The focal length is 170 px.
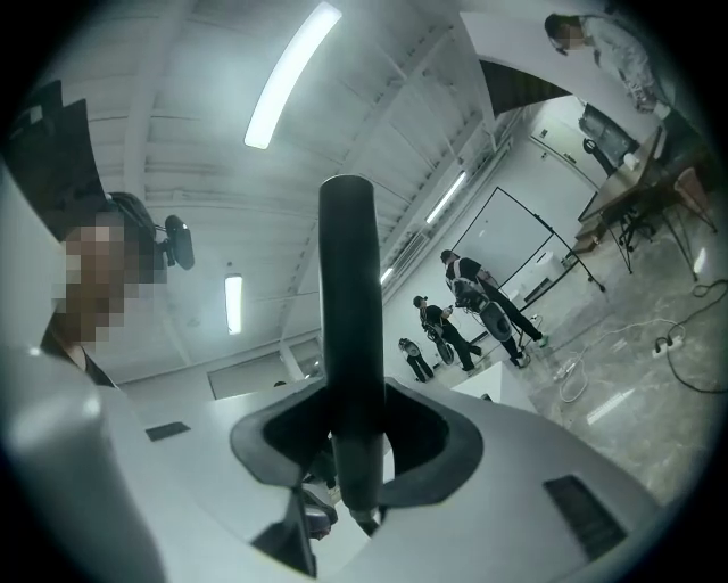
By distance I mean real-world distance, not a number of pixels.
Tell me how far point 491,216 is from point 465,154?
176.5cm

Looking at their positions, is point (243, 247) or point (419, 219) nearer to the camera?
point (243, 247)

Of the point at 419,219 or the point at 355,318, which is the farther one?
the point at 419,219

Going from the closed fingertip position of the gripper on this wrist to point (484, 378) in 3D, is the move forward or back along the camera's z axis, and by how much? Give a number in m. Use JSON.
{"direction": "forward", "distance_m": 0.838}

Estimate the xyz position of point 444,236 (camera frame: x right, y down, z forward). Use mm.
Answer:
(2018, -1420, 3845)

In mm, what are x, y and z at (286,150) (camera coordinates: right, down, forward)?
(-671, -1281, 1199)

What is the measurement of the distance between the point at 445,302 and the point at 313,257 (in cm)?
336.7

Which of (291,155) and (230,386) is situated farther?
(230,386)

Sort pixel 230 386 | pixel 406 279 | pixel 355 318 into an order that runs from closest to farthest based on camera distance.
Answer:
1. pixel 355 318
2. pixel 230 386
3. pixel 406 279

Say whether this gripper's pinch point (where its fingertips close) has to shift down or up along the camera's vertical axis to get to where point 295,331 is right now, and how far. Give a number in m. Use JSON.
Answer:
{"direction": "down", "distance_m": 0.824}

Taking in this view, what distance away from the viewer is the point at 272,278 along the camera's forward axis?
2.307m

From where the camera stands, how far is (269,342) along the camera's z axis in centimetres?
336.0

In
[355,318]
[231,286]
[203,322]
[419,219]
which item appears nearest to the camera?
[355,318]

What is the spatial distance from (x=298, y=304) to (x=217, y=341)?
1594mm

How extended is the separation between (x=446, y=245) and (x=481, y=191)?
150.0 cm

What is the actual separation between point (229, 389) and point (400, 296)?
4638 mm

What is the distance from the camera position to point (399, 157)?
6.351 feet

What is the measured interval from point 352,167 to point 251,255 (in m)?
1.499

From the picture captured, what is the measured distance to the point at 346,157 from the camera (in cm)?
156.6

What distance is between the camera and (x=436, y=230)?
12.670 feet

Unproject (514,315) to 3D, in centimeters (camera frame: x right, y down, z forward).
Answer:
(161.5, 22.6, 145.5)

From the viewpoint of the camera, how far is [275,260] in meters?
2.114

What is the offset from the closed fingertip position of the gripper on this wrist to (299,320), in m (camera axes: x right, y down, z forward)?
(-1.336, 0.515, 3.503)

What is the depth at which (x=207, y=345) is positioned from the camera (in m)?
2.276

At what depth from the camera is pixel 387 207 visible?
8.616 ft

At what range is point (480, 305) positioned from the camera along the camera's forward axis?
159.2cm

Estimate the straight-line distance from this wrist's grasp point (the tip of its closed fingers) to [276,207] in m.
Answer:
1.983
